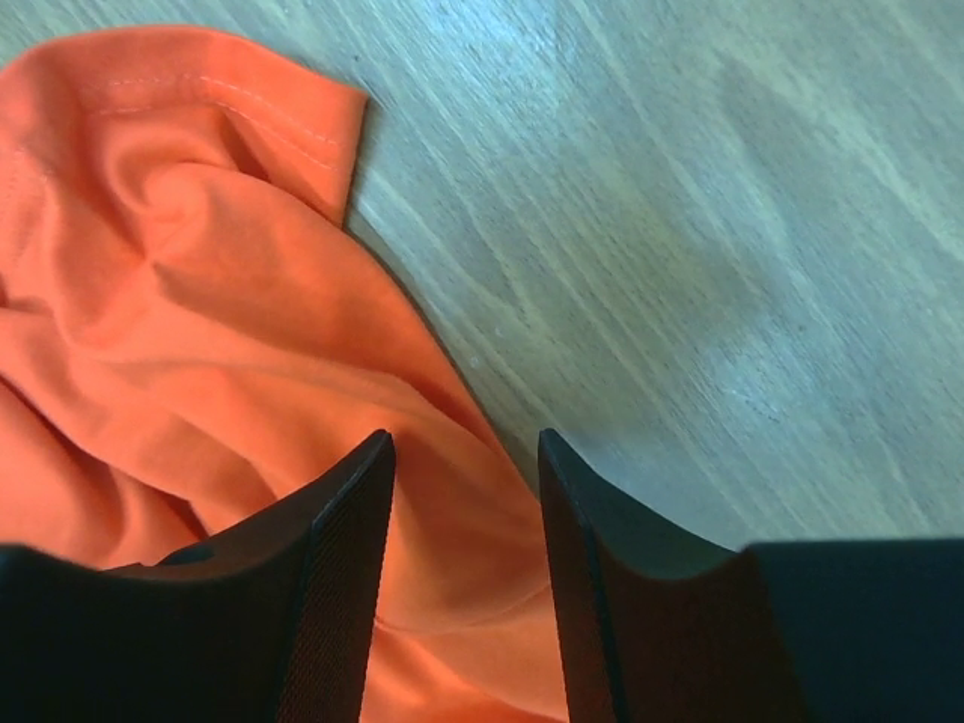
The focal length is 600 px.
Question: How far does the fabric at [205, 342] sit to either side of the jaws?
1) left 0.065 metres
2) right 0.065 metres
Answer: 1

